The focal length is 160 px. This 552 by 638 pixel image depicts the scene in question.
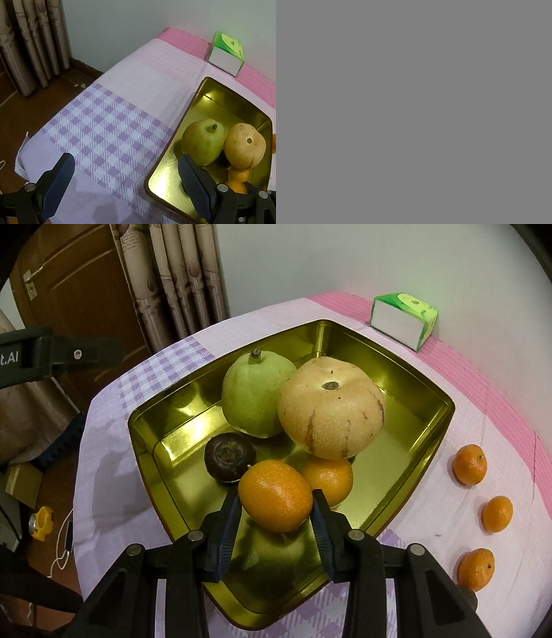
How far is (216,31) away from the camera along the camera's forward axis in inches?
16.78

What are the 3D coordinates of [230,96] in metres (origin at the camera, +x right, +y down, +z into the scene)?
(0.182, -0.030, 0.273)

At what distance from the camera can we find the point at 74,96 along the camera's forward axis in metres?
0.925

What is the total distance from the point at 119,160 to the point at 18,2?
32.71 inches

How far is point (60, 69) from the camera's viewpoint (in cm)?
101.7

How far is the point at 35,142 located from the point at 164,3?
56.0 cm

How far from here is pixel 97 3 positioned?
589mm

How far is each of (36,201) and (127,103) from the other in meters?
0.229

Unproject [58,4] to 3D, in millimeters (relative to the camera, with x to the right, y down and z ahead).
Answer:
(-438, -613, 655)

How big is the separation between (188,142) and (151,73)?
0.182 meters

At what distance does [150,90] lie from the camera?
0.301m

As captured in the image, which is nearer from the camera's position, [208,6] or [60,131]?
[60,131]

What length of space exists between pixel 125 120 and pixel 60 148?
0.113 m

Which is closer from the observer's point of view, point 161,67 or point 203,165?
point 203,165

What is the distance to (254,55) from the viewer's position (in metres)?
0.395

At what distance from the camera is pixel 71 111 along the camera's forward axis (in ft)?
0.825

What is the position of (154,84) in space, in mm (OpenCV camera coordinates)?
(34, -56, 313)

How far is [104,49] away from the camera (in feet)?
2.589

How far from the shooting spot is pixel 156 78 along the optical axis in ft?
1.063

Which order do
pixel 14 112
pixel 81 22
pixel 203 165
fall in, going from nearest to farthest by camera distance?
pixel 203 165
pixel 81 22
pixel 14 112

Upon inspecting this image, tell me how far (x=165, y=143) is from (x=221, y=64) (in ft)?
0.947

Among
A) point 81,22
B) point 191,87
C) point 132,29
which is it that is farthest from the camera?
point 81,22

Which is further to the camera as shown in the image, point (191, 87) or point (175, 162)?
point (191, 87)
